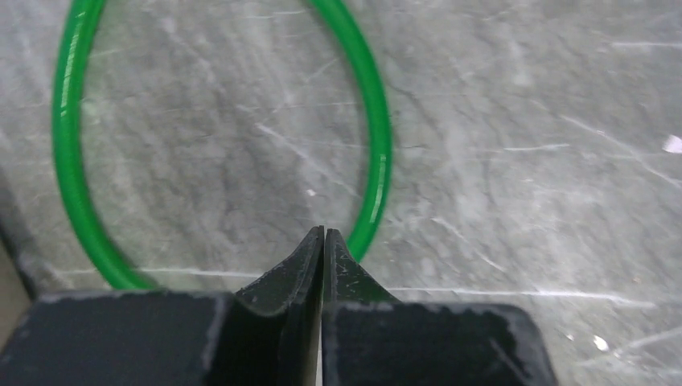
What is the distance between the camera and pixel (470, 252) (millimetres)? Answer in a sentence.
It's about 183 millimeters away.
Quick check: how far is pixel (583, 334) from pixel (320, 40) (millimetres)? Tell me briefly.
207 millimeters or so.
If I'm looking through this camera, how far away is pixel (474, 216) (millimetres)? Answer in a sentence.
It's roughly 181 millimeters from the lens.
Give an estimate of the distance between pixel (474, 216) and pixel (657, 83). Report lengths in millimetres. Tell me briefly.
Around 107 millimeters.
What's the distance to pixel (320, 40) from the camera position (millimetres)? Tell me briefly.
179 millimeters, roughly.
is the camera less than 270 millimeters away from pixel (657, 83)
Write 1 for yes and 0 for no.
1
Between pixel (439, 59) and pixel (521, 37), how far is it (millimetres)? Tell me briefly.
approx 41 millimeters
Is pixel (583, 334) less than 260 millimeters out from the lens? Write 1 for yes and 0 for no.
1
